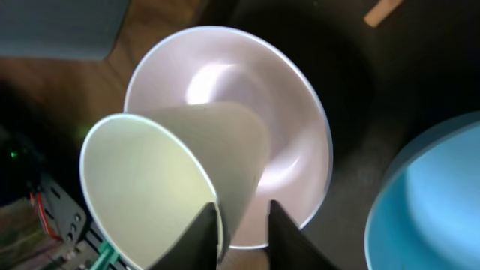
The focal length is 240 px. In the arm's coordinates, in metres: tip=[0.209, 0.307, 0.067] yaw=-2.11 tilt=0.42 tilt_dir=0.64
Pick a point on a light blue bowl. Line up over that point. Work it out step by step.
Light blue bowl: at (422, 232)
Going straight down, the gripper lands at: (241, 216)
Gap right in the picture: about 0.084 m
Gap up in the picture: about -0.033 m
Picture right, in the arm's axes = (cos(yaw), sin(yaw)) = (cos(-2.11), sin(-2.11)) = (-0.513, -0.858)
Picture up, in the arm's axes = (-sin(yaw), cos(yaw)) = (0.858, -0.513)
Move = gap right * picture right + gap up * picture up = 0.084 * (-0.513, -0.858) + (-0.033) * (0.858, -0.513) = (-0.071, -0.055) m
New position = tip + move = (0.209, 0.307) + (-0.071, -0.055) = (0.138, 0.252) m
Length of the move = sqrt((-0.071)^2 + (-0.055)^2) = 0.090 m
Lined up before moving (within 0.02 m)? 0.090 >= 0.02, so no
